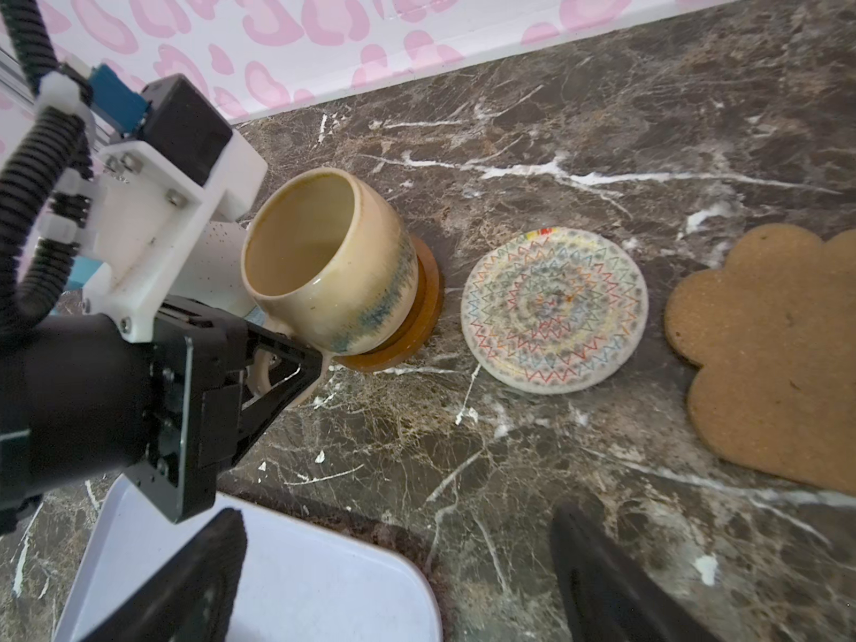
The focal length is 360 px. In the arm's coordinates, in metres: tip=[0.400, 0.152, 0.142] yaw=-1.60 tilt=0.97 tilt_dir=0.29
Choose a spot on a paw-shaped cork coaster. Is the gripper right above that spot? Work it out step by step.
Paw-shaped cork coaster: at (791, 324)
Spot straight below the gripper: (487, 511)
Gap right in the picture ≈ 0.156 m
Gap up in the picture ≈ 0.078 m
Picture right, in the arm's axes = (cos(yaw), sin(yaw)) = (cos(-1.60), sin(-1.60)) = (-0.029, -1.000)
Picture up, in the arm's axes = (-sin(yaw), cos(yaw)) = (1.000, -0.029)
Move = gap right × picture right + gap up × picture up = 0.156 × (-0.029, -1.000) + 0.078 × (1.000, -0.029) = (0.073, -0.158) m
Goal = tip + move = (0.400, 0.152) + (0.073, -0.158) = (0.473, -0.006) m
Length of the move = √(0.073² + (-0.158)²) = 0.174 m
Lined up (within 0.02 m)? 0.174 ≥ 0.02, so no
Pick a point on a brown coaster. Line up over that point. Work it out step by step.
Brown coaster: at (410, 337)
Spot straight below the gripper: (487, 511)
Gap right in the picture ≈ -0.039 m
Gap up in the picture ≈ 0.101 m
Picture right, in the arm's axes = (cos(yaw), sin(yaw)) = (cos(-1.60), sin(-1.60)) = (-0.029, -1.000)
Picture up, in the arm's axes = (-sin(yaw), cos(yaw)) = (1.000, -0.029)
Move = gap right × picture right + gap up × picture up = -0.039 × (-0.029, -1.000) + 0.101 × (1.000, -0.029) = (0.102, 0.036) m
Goal = tip + move = (0.400, 0.152) + (0.102, 0.036) = (0.502, 0.188) m
Length of the move = √(0.102² + 0.036²) = 0.108 m
Lined up already (within 0.02 m)? 0.108 ≥ 0.02, so no
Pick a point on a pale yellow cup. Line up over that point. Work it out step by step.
Pale yellow cup: at (331, 230)
Spot straight below the gripper: (487, 511)
Gap right in the picture ≈ -0.074 m
Gap up in the picture ≈ 0.161 m
Picture right, in the arm's axes = (cos(yaw), sin(yaw)) = (cos(-1.60), sin(-1.60)) = (-0.029, -1.000)
Picture up, in the arm's axes = (-sin(yaw), cos(yaw)) = (1.000, -0.029)
Move = gap right × picture right + gap up × picture up = -0.074 × (-0.029, -1.000) + 0.161 × (1.000, -0.029) = (0.163, 0.069) m
Goal = tip + move = (0.400, 0.152) + (0.163, 0.069) = (0.563, 0.221) m
Length of the move = √(0.163² + 0.069²) = 0.177 m
Lined up already (within 0.02 m)? 0.177 ≥ 0.02, so no
